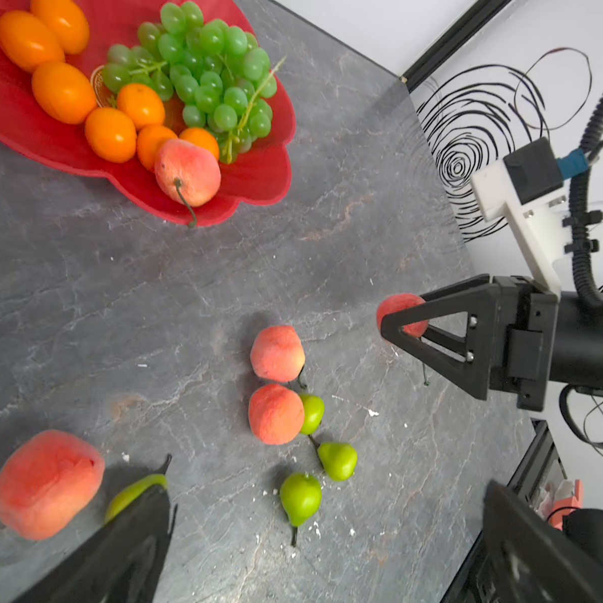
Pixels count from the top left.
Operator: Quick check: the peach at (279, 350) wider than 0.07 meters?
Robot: no
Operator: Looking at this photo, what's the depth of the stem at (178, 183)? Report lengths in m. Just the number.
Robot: 0.230
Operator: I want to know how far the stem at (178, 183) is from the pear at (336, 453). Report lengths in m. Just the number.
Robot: 0.229
